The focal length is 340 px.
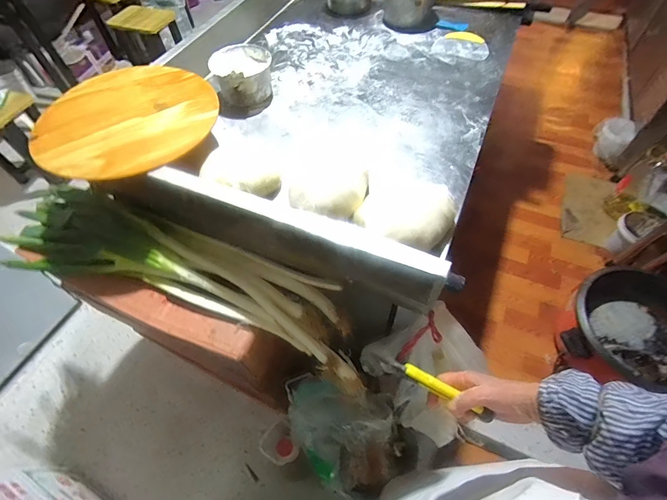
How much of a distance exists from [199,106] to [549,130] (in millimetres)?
2044

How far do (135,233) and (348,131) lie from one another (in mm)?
527

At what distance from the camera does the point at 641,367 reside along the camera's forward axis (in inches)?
44.94

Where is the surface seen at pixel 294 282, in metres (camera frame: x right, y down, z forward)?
(-0.079, 0.065, 0.696)

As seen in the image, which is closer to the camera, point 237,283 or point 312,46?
point 237,283

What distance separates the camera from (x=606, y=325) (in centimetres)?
132.7

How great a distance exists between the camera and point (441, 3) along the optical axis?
3.838ft

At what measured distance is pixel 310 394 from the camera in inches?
32.40

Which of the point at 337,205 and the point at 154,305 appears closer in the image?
the point at 337,205

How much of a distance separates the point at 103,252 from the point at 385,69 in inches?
33.09

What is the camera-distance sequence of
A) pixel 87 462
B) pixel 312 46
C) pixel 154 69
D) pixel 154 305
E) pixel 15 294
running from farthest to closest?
pixel 15 294
pixel 87 462
pixel 312 46
pixel 154 69
pixel 154 305

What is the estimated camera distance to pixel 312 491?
3.517ft

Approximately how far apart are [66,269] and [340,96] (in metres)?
0.757

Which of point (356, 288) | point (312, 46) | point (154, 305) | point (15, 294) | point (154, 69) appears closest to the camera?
point (356, 288)

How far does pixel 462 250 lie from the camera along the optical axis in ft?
4.797

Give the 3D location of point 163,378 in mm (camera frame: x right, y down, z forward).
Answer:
(-628, 477, 1270)

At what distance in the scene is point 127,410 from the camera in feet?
4.042

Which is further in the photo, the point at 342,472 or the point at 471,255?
the point at 471,255

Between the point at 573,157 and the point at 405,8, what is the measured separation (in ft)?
4.882

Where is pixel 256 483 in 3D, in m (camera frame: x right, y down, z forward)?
(-0.245, 0.741, 1.087)

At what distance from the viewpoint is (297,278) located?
0.692m

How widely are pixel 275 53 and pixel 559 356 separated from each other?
146.2cm

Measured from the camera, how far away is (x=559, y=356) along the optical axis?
51.22 inches
